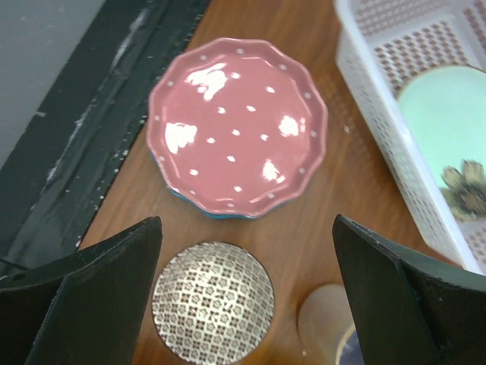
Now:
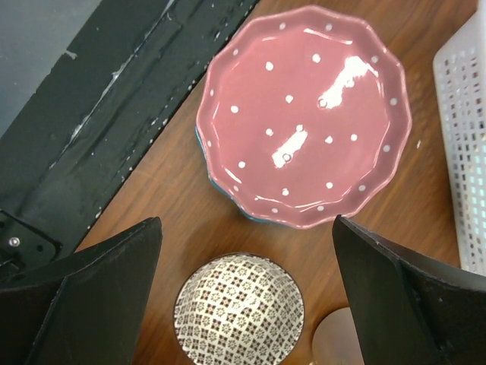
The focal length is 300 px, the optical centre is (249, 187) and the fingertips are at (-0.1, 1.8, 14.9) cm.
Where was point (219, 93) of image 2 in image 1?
[164, 117]
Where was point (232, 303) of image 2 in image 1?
[213, 302]
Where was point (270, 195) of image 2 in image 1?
[224, 194]
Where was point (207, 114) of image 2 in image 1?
[157, 135]
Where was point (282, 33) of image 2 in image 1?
[204, 63]
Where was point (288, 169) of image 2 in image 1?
[234, 168]
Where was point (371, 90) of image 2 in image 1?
[288, 90]
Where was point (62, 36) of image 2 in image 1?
[32, 102]
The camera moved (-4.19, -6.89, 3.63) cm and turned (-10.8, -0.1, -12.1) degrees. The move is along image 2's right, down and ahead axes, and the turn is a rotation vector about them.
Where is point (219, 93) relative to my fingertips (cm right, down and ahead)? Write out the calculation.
Match in image 1: (164, 117)
Lens distortion: small
With the camera's turn undone = (164, 117) rotated by (10.8, 0.1, 12.1) degrees = (183, 36)
Parallax in y = 36 - 93 = -57 px
Pixels from centre = 36 - 187 = -151 px
Depth = (focal length * move down - pixels from centre * move ahead) / parallax = (300 * (-6.89) - (-151) * 3.63) / (-57) = (-2067 - (-548.13)) / (-57) = -1518.87 / (-57) = 26.6 cm
Right of the camera = (x - centre x) * depth / focal length = (219 - 249) * 26.6 / 300 = -2.7 cm
Down from the camera = (y - centre y) * depth / focal length = (93 - 187) * 26.6 / 300 = -8.3 cm
From the fingertips = (right, down, depth) - fingertips = (-2.7, -8.3, 26.6) - (-0.1, 1.8, 14.9) = (-2.6, -10.1, 11.7) cm
Between the fingers? no
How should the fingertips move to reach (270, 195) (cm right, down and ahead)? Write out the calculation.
Match in image 1: (224, 194)
Lens distortion: small
With the camera's turn undone = (224, 194) rotated by (10.8, 0.1, 12.1) degrees = (229, 132)
Parallax in y = 132 - 195 = -63 px
Pixels from centre = 132 - 187 = -55 px
Depth = (focal length * move down - pixels from centre * move ahead) / parallax = (300 * (-6.89) - (-55) * 3.63) / (-63) = (-2067 - (-199.65)) / (-63) = -1867.35 / (-63) = 29.6 cm
Right of the camera = (x - centre x) * depth / focal length = (270 - 249) * 29.6 / 300 = 2.1 cm
Down from the camera = (y - centre y) * depth / focal length = (195 - 187) * 29.6 / 300 = 0.8 cm
From the fingertips = (right, down, depth) - fingertips = (2.1, 0.8, 29.6) - (-0.1, 1.8, 14.9) = (2.2, -1.0, 14.7) cm
Between the fingers? no
